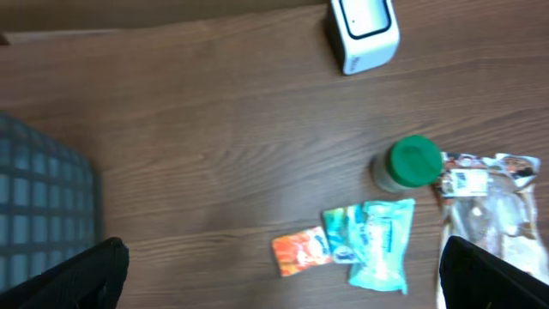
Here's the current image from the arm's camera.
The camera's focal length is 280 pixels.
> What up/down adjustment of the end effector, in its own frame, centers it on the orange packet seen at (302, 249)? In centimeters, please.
down by 21
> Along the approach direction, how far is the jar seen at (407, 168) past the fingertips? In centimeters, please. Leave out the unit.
24
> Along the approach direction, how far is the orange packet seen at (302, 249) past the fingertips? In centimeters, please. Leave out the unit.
21
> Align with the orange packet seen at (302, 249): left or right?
right
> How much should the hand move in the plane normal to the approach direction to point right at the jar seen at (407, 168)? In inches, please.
right by 7 and down by 4
